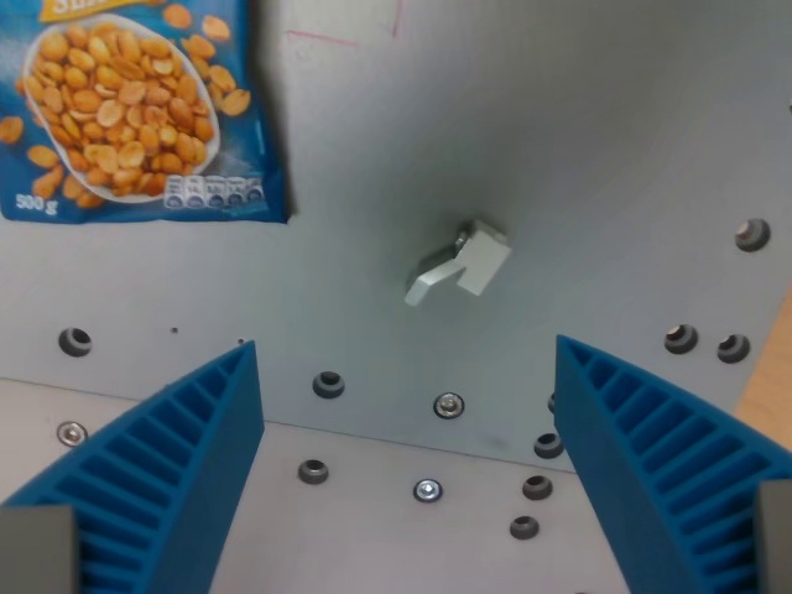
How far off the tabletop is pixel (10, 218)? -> 0.6 inches
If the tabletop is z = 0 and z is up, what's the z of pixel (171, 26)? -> 1.3 inches
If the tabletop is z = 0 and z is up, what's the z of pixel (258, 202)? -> 0.7 inches
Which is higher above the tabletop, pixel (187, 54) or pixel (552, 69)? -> Pixel (187, 54)
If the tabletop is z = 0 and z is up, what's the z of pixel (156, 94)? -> 1.0 inches
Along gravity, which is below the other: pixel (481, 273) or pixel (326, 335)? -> Pixel (326, 335)
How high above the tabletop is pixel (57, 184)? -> 0.7 inches
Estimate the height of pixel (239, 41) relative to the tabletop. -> 1.4 inches
